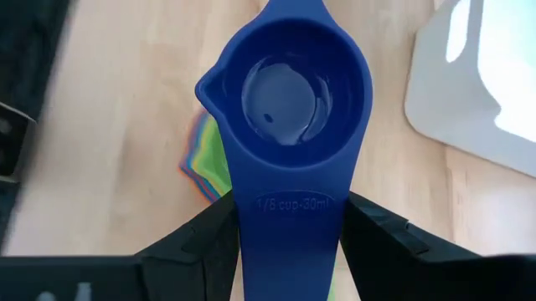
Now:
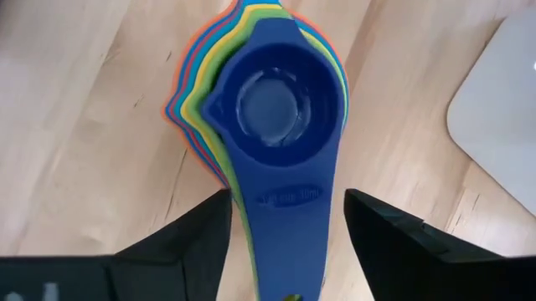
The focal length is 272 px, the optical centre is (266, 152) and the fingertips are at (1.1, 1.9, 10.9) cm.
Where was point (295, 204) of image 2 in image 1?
[297, 214]
